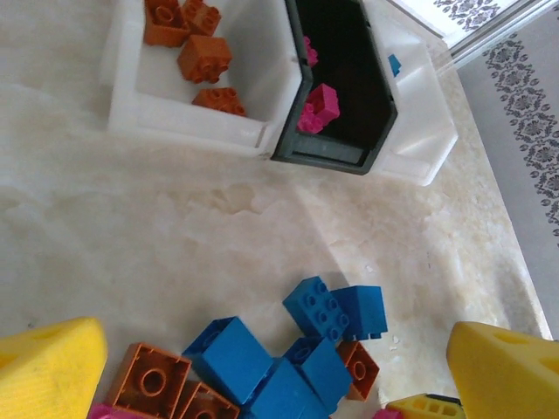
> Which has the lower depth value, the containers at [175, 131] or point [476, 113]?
The containers at [175, 131]
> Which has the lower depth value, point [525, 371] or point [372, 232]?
Point [525, 371]
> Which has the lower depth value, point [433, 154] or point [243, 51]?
Point [243, 51]
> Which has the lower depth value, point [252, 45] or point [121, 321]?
Point [121, 321]
